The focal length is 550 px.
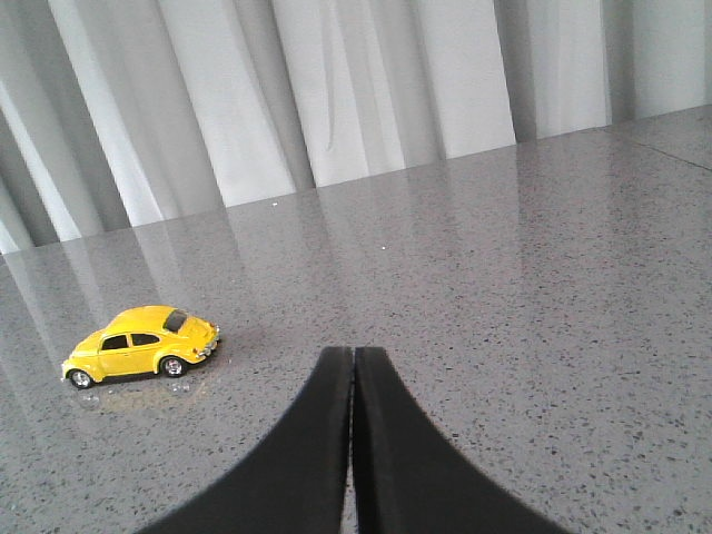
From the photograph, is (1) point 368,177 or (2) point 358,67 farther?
(1) point 368,177

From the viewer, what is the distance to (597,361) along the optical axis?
0.964ft

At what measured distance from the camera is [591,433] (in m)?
0.248

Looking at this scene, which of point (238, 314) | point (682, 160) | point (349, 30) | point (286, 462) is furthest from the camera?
point (349, 30)

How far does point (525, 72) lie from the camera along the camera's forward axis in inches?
28.89

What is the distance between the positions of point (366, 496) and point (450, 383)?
0.230 meters

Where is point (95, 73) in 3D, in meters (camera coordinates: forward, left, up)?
(0.688, 0.320, 0.224)

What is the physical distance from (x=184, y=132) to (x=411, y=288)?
46.4 centimetres

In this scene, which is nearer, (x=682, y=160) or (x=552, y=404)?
(x=552, y=404)

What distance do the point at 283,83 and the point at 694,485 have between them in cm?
64.2

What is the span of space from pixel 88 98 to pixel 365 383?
734 mm

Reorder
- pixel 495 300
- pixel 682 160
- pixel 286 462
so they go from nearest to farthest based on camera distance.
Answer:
pixel 286 462 < pixel 495 300 < pixel 682 160

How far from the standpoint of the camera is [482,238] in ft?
1.573

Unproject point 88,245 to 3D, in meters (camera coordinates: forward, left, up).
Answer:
(0.720, 0.344, 0.011)

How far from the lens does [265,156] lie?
747 mm

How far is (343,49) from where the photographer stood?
68.0cm

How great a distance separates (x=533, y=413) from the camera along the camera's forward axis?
0.874 feet

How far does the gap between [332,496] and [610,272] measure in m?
0.365

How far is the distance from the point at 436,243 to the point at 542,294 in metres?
0.135

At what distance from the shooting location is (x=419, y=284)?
1.385ft

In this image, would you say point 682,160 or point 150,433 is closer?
point 150,433

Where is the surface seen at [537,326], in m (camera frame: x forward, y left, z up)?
(0.336, -0.113, -0.044)

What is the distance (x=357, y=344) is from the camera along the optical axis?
14.12 inches
